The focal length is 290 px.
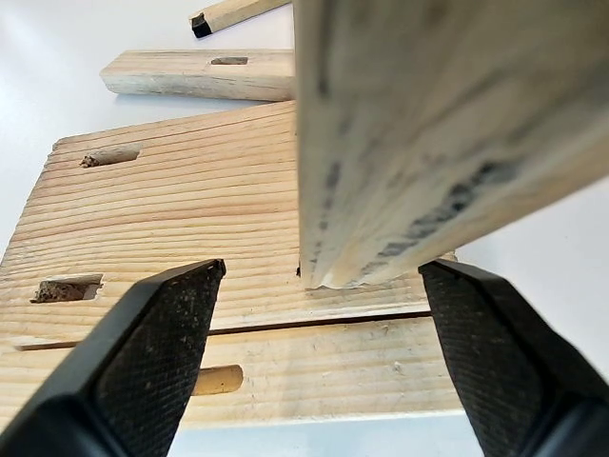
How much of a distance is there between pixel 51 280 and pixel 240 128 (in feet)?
0.434

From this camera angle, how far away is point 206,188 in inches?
6.40

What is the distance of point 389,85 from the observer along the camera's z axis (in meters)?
0.035

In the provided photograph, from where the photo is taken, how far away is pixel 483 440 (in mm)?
65

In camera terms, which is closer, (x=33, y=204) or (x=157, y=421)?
(x=157, y=421)

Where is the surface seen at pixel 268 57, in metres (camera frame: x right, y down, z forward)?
(-0.032, -0.139, 0.213)

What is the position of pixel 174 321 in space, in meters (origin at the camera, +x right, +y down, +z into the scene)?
(-0.034, 0.018, 0.070)

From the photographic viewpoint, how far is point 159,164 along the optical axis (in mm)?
176

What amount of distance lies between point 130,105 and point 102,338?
0.251m

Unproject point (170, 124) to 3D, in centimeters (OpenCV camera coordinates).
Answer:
(-9.3, -8.1, 19.1)

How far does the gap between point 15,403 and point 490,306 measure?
189 mm

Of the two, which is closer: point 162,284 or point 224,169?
point 162,284

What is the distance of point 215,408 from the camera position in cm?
11.6

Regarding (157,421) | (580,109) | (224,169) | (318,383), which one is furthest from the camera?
(224,169)

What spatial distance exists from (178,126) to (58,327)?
0.133 meters

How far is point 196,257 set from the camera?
14.3 centimetres

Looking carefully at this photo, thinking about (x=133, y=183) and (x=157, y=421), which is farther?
(x=133, y=183)

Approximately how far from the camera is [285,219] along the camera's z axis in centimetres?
14.5

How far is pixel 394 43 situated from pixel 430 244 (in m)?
0.057

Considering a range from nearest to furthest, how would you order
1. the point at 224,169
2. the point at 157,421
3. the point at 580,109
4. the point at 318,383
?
the point at 580,109
the point at 157,421
the point at 318,383
the point at 224,169

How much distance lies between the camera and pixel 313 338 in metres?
0.122

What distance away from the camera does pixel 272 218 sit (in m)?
0.147

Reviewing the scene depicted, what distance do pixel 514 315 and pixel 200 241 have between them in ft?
0.435
